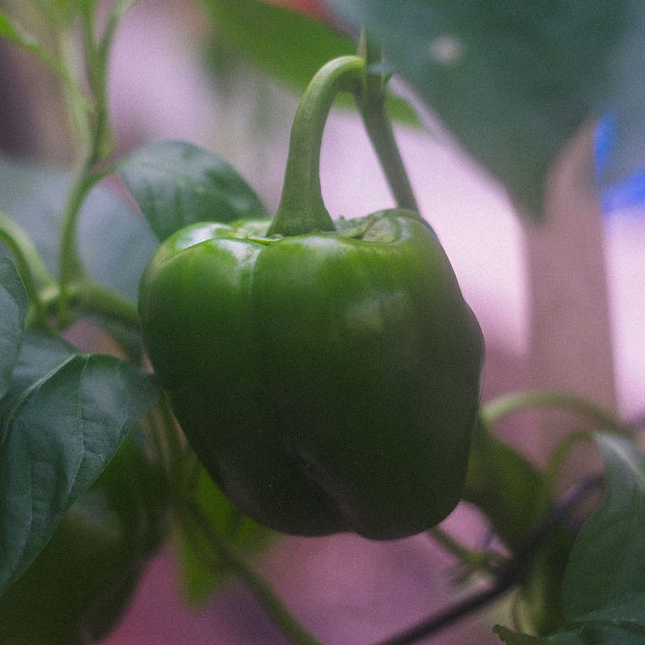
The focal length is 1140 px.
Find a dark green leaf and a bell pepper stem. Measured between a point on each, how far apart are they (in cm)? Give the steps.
Dark green leaf: pixel (186, 186), depth: about 29.8 cm
Bell pepper stem: pixel (307, 150), depth: about 26.6 cm
Gap in the image plane: about 3.2 cm
Depth gap = 29.8 - 26.6 = 3.2 cm
Distance = sqrt(gap in the image plane^2 + depth gap^2) = sqrt(3.2^2 + 3.2^2) = 4.5 cm
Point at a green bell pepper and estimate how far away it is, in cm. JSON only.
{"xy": [318, 354], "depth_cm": 24.5}
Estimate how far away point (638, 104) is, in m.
0.229
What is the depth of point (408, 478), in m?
0.260
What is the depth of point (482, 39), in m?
0.236
